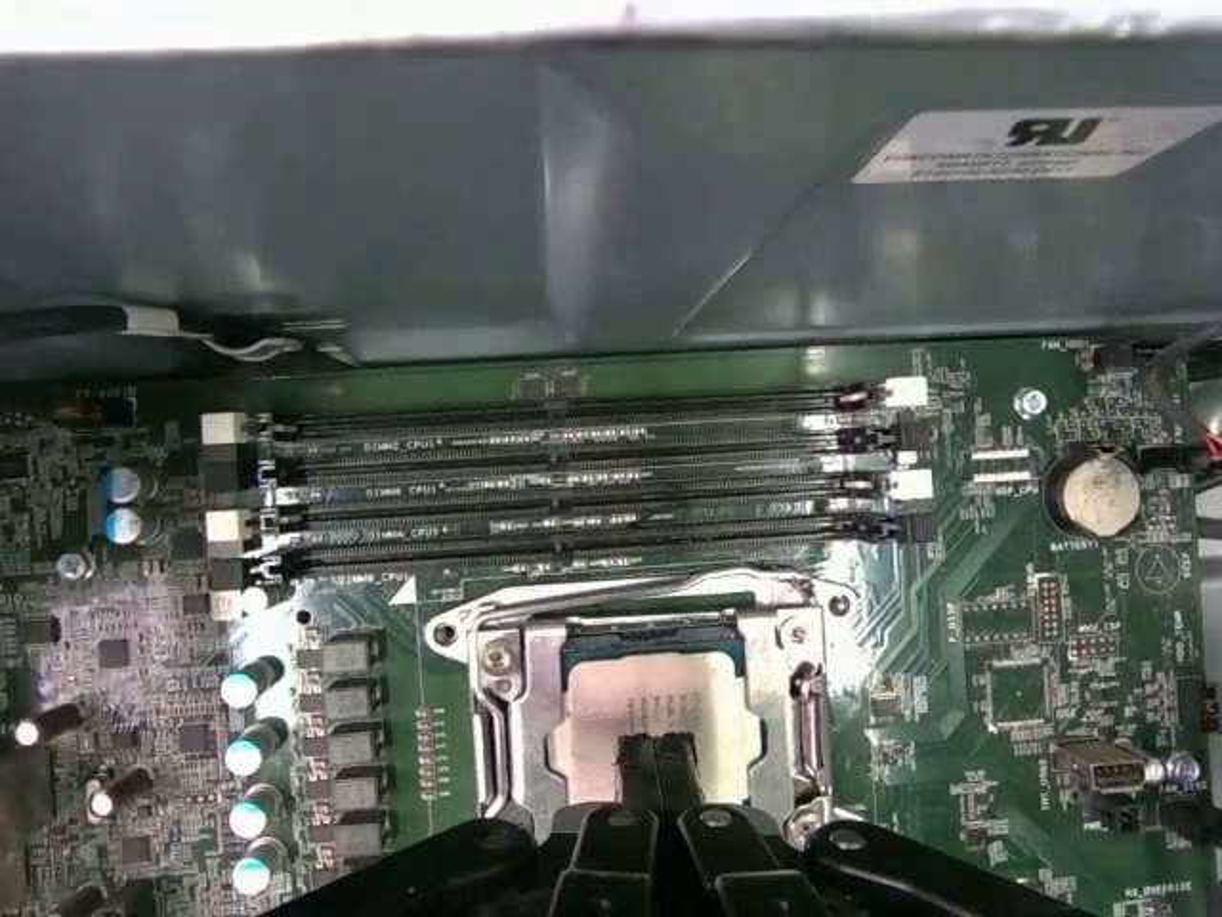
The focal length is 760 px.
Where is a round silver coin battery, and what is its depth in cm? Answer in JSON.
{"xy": [1093, 493], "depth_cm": 18.4}
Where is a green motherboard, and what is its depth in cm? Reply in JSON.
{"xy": [993, 652], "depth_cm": 18.9}
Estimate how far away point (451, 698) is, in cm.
17.8
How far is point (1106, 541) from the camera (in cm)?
19.1
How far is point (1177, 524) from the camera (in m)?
0.193
